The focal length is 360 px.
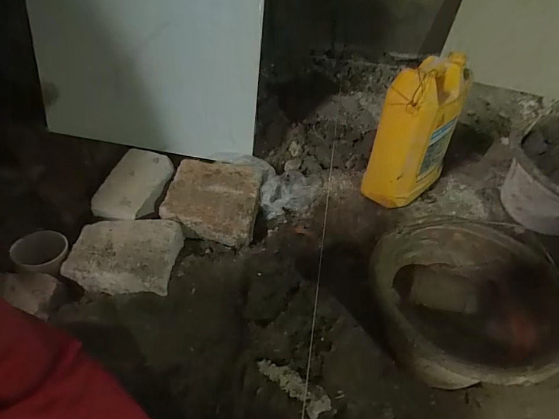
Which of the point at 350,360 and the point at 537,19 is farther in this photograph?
the point at 537,19

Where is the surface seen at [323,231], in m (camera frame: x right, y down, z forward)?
(0.088, 0.043, 0.714)

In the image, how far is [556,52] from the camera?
1.185 m

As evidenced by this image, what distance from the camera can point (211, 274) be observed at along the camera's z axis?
0.678 metres

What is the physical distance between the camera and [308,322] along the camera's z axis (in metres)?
0.595

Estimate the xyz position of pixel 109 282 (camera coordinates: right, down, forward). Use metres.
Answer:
(-0.309, 0.133, 0.649)

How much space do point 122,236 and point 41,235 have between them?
0.475ft

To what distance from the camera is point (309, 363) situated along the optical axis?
0.560m

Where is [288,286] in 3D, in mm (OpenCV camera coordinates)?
(16, 140, 652)

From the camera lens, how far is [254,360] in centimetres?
55.0

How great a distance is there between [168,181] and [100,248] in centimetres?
21.4

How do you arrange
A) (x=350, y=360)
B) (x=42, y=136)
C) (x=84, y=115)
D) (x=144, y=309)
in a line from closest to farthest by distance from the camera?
1. (x=350, y=360)
2. (x=144, y=309)
3. (x=42, y=136)
4. (x=84, y=115)

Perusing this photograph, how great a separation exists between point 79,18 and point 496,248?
1.238 m

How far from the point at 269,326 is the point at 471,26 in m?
1.204

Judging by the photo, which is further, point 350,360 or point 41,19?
point 41,19

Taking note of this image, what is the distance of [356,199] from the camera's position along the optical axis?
811 millimetres

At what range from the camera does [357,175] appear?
0.862m

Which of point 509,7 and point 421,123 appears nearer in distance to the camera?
point 421,123

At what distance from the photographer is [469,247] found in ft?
1.882

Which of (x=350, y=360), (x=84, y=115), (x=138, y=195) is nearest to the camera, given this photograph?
(x=350, y=360)

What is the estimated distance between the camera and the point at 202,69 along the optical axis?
103.3 centimetres

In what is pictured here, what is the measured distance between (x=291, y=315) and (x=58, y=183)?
2.182 feet

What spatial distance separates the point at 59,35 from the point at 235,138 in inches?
24.89
